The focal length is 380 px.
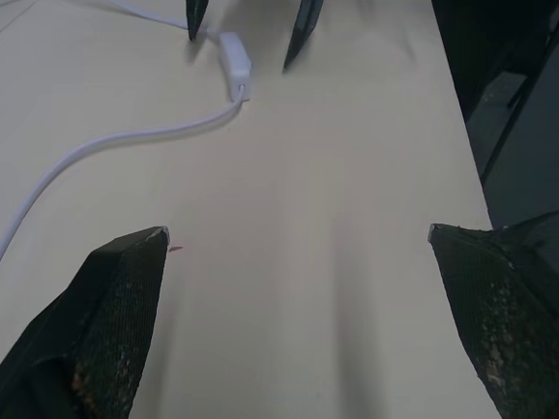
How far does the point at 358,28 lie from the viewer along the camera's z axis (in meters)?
0.31

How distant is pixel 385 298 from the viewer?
6.67 inches

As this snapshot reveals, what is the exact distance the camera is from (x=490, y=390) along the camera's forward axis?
0.07 metres

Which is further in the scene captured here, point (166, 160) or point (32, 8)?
point (32, 8)

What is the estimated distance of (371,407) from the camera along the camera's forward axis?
14.5cm

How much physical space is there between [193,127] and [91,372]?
0.18m

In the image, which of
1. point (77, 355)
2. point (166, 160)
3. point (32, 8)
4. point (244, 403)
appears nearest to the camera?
point (77, 355)

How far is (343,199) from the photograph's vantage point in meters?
0.20

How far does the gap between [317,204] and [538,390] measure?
0.14 metres

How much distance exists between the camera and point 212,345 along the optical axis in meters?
0.15

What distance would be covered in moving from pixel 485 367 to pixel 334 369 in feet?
0.28

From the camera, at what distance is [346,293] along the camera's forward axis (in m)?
0.17

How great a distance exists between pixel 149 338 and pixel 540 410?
7.4cm

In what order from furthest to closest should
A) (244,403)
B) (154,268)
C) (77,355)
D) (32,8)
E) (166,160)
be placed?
(32,8)
(166,160)
(244,403)
(154,268)
(77,355)

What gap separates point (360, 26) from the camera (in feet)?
1.04

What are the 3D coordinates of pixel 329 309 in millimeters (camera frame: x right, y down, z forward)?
(21, 43, 166)

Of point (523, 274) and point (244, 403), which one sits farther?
point (244, 403)

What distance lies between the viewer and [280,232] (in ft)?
0.61

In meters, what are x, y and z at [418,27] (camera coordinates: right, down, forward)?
(0.118, -0.156, 0.324)

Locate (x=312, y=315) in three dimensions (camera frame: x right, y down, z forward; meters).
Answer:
(0.014, 0.045, 0.164)

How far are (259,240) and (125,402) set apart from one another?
116 millimetres

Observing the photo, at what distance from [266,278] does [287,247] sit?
0.02m

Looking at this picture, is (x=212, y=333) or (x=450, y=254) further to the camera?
(x=212, y=333)
